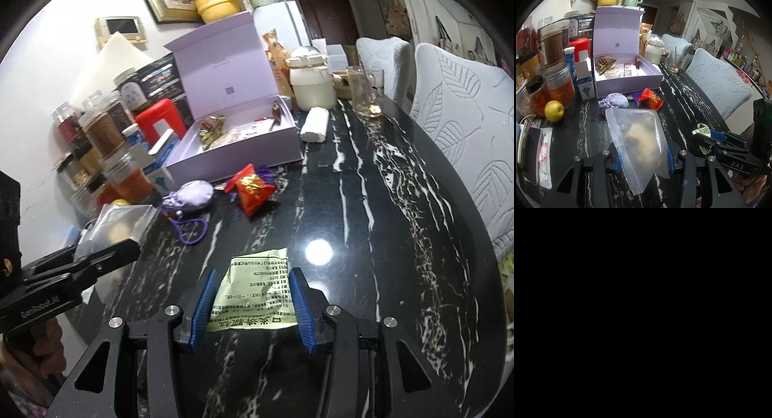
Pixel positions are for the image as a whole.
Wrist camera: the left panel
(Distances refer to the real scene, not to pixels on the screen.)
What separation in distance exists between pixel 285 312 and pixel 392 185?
21.8cm

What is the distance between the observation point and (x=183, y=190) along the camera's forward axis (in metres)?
0.277

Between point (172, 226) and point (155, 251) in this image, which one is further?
point (172, 226)

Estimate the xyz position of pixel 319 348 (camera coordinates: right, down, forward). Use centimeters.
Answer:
(2.6, 5.0, 6.2)

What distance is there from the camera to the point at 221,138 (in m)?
0.391

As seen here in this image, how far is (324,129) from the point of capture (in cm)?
31.6

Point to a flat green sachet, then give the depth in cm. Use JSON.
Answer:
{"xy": [254, 289], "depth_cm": 10.0}

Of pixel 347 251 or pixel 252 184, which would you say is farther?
pixel 252 184

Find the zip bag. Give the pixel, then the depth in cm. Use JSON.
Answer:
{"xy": [122, 222], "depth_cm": 14.9}

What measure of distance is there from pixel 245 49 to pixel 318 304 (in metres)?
0.521

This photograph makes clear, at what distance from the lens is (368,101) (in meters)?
0.309

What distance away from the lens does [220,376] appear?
132mm

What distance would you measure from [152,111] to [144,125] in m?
0.036

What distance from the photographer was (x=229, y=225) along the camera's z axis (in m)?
0.249

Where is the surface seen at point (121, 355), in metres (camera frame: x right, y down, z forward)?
(-0.048, 0.050, 0.047)

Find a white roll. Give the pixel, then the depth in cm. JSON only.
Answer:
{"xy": [315, 123], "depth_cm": 32.2}

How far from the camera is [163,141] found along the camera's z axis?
1.062ft

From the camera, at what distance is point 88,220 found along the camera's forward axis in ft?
1.207

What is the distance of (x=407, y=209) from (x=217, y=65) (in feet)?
1.616

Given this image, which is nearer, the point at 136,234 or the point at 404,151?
the point at 136,234
